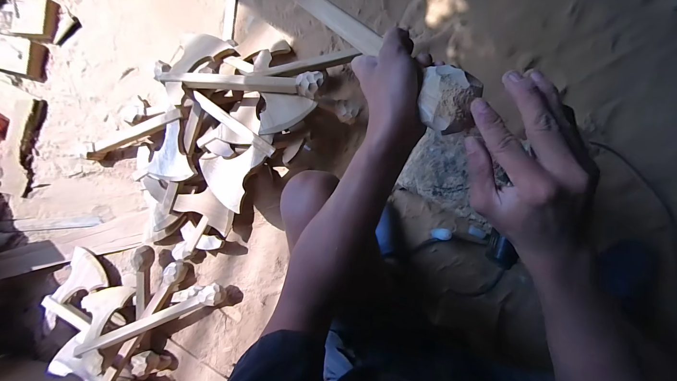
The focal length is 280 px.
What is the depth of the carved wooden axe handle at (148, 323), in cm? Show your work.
Opposite edges: (77, 357), (224, 289)
Actual span ≈ 42.5 cm
Span in pixels = √((224 − 77)² + (357 − 289)²) = 162 px
Depth = focal length × actual span ÷ span in pixels = 280 × 42.5 ÷ 162 = 73.5 cm
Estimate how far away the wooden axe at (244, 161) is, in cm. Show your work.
Opposite edges: (195, 98), (274, 149)
Actual span ≈ 22.4 cm
Span in pixels = √((274 − 195)² + (149 − 98)²) = 94 px
Depth = focal length × actual span ÷ span in pixels = 280 × 22.4 ÷ 94 = 66.7 cm
